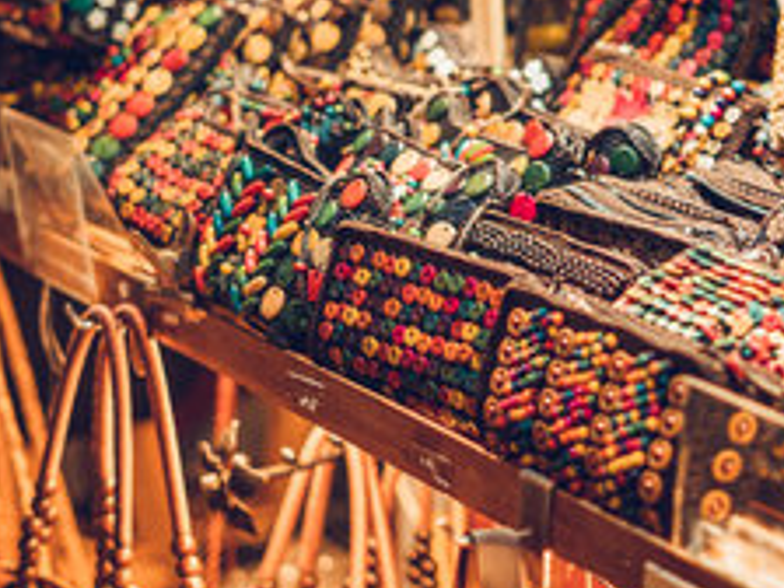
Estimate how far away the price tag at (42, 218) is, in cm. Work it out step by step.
Edges: (6, 109), (88, 303)
Physical size ≈ 25.6 cm
Apparent size = √((88 − 6)² + (303 − 109)²) = 211 px
Focal length ≈ 1950 px
Distance = focal length × physical size ÷ apparent size = 1950 × 25.6 ÷ 211 = 236.6 cm
